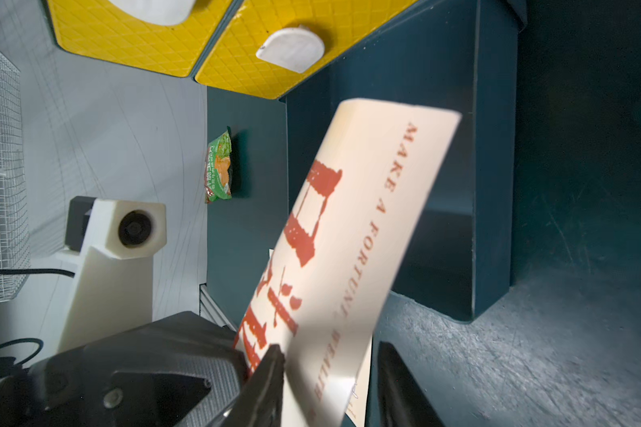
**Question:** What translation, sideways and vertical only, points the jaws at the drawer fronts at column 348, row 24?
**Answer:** Move 0.014 meters right and 0.106 meters up.

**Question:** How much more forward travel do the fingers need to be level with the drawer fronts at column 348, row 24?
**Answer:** About 0.123 meters, forward only.

